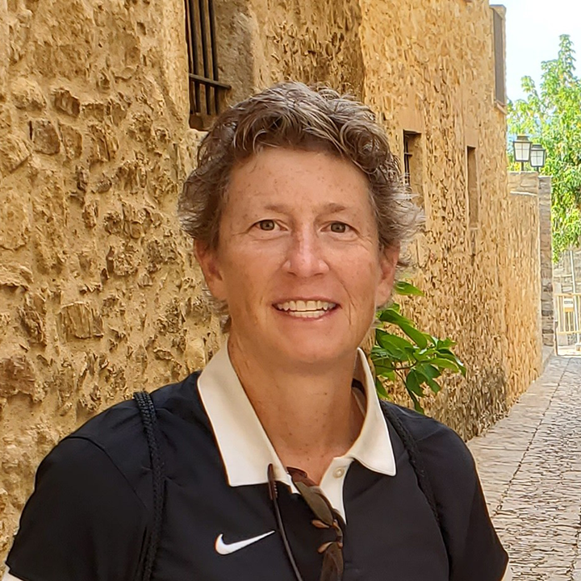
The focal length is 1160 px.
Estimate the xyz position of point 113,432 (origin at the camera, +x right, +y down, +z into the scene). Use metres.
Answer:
(-0.22, 0.17, 1.41)

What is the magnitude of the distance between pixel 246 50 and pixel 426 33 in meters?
4.86

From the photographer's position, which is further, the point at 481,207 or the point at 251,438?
the point at 481,207

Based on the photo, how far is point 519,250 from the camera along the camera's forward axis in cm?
1525

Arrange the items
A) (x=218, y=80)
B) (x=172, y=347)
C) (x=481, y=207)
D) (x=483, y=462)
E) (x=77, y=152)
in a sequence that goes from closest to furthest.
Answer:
(x=77, y=152) → (x=172, y=347) → (x=218, y=80) → (x=483, y=462) → (x=481, y=207)

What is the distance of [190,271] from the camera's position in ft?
12.8

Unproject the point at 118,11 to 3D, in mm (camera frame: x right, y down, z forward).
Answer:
(-519, -839, 3486)

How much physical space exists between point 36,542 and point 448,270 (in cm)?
895

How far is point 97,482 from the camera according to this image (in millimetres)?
1349

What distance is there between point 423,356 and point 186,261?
303 cm

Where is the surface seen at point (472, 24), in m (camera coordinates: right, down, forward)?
(1.81, -2.64, 11.51)

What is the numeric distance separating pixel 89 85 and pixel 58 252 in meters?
0.53

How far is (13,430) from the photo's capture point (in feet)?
9.32

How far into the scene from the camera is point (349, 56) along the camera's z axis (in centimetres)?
608

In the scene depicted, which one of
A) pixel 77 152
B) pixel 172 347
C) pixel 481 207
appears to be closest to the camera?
pixel 77 152

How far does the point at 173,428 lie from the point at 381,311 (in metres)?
0.47

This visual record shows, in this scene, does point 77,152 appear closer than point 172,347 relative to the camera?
Yes

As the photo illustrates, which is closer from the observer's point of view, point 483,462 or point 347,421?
point 347,421

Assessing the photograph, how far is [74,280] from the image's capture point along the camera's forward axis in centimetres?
317

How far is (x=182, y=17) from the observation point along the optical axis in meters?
3.98

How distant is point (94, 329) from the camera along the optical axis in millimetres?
3279

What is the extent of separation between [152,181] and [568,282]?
27355 mm

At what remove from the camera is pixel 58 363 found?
3.07 meters
